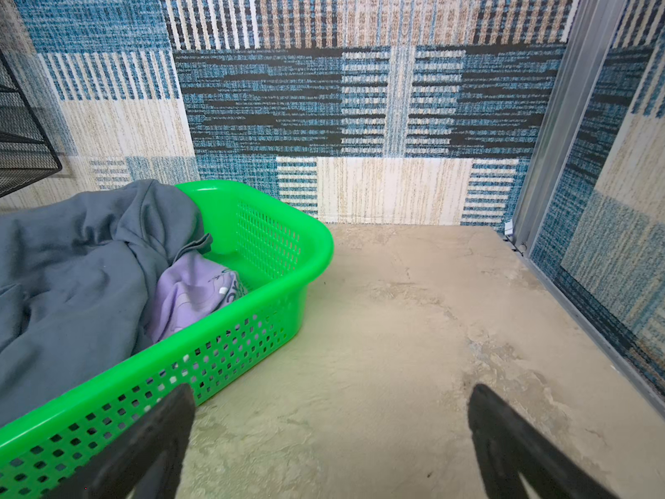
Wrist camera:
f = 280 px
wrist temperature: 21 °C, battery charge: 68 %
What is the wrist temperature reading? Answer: The wrist temperature reads 21 °C.
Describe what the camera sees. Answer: A bright green plastic basket holding grey-blue and lavender fabric sits on the left, with part of a dark mesh object above it. Behind it is a patchwork-patterned covering in blue, black and cream, and a metal post stands on the right. Two dark, blurry gripper fingers show at the bottom.
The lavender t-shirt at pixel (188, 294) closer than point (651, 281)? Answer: yes
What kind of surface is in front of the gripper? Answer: A worn, beige-brown flat surface
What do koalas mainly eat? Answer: Koalas mainly eat eucalyptus leaves.
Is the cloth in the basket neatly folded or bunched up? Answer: Bunched up
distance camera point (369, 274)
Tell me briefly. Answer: 36.7 cm, roughly.
